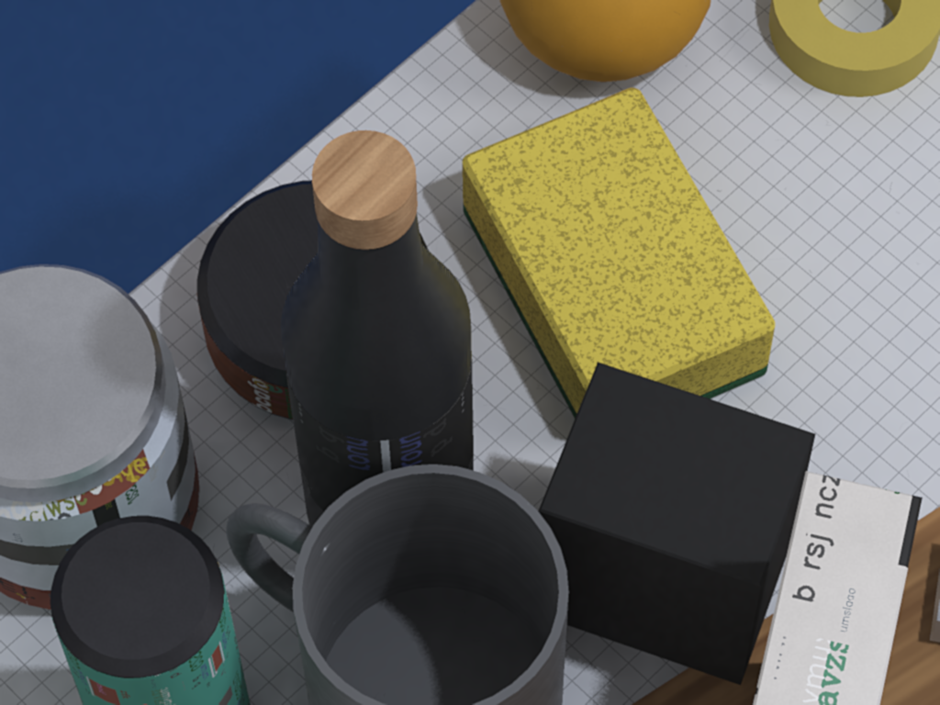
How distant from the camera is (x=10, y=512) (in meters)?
0.971

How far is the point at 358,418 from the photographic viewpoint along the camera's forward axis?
3.068 ft

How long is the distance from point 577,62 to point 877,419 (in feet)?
0.561

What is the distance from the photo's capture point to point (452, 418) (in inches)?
37.82

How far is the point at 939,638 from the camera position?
1035 mm

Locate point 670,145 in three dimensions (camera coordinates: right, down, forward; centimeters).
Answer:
(7.3, -7.5, 108.7)

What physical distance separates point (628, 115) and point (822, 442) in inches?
5.45

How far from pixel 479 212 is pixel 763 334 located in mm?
115

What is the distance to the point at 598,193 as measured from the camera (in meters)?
1.077

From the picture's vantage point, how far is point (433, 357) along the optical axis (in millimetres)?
923

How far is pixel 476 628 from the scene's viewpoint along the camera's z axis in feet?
3.406

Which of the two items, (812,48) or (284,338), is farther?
(812,48)

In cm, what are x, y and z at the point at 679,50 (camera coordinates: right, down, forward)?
(7.8, -11.2, 111.5)

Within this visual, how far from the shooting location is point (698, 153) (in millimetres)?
1129

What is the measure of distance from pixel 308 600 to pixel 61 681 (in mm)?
118

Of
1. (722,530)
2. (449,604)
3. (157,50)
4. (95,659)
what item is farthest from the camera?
(157,50)

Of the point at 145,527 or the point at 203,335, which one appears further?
the point at 203,335
